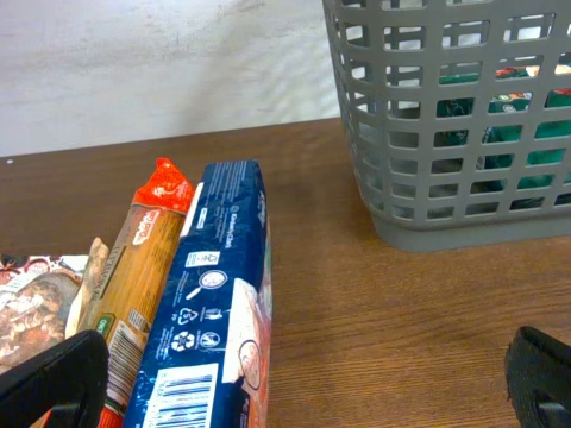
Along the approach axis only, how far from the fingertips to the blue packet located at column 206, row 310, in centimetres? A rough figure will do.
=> 11
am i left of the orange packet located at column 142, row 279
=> No.
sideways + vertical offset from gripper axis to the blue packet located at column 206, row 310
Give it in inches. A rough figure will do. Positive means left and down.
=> (+3, +3)
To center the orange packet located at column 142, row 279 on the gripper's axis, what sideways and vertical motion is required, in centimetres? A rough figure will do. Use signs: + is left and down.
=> (+13, +9)
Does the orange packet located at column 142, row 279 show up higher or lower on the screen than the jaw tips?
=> Higher.
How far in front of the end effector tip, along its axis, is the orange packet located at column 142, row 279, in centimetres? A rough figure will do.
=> 15
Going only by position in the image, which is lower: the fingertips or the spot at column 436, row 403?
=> The spot at column 436, row 403.
